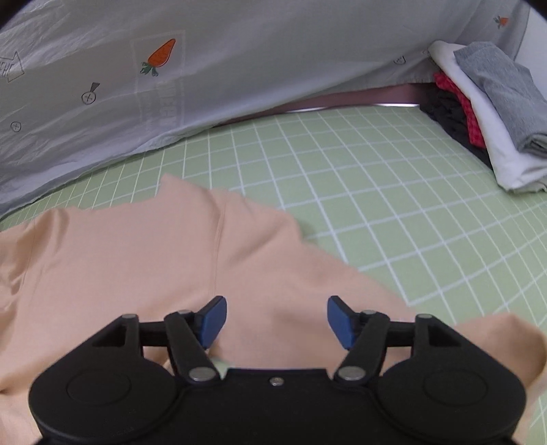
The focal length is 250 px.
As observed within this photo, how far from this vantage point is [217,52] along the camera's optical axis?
0.960ft

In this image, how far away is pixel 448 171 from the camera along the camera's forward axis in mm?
303

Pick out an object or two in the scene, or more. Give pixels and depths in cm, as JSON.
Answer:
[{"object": "mat", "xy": [376, 178], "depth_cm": 29.4}]

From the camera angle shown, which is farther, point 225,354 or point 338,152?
point 338,152

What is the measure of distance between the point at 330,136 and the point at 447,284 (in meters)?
0.265

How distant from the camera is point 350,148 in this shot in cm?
33.6

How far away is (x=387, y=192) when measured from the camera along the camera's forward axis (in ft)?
0.915

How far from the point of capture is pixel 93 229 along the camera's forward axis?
0.904 ft

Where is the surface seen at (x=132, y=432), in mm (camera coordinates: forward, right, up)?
(32, -28, -38)

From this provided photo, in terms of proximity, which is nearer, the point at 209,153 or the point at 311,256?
the point at 311,256

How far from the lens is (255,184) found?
299 mm

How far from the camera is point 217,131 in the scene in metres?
0.389

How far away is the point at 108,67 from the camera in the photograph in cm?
25.3

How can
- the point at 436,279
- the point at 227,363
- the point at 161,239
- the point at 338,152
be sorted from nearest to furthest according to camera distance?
1. the point at 227,363
2. the point at 436,279
3. the point at 161,239
4. the point at 338,152

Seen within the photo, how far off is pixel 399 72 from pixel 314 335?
1.617ft

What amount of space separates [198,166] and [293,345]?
0.872ft

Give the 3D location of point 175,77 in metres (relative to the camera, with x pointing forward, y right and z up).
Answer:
(0.310, -0.157, 0.243)

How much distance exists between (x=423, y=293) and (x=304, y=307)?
0.110m
